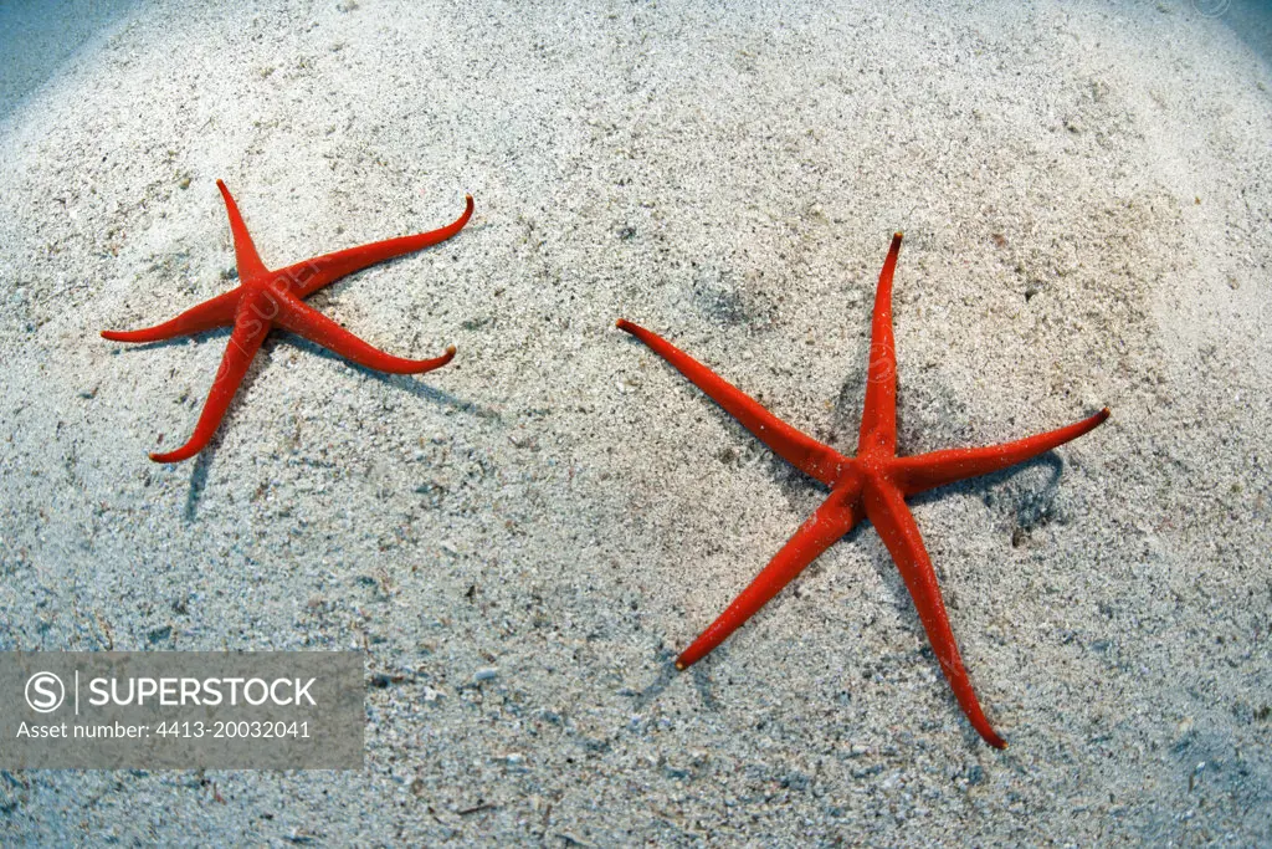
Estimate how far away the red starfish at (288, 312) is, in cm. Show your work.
Endpoints: (101, 335), (472, 202)
Real size: about 11.8 cm
Apparent size = sqrt((472 - 101)^2 + (335 - 202)^2) = 394 px
Focal length: about 1300 px
Depth = focal length * real size / apparent size = 1300 * 11.8 / 394 = 38.9 cm
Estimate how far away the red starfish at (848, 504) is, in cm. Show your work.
Endpoints: (619, 320), (1002, 746)
Real size: about 16.0 cm
Apparent size = sqrt((1002 - 619)^2 + (746 - 320)^2) = 573 px
Depth = focal length * real size / apparent size = 1300 * 16.0 / 573 = 36.3 cm
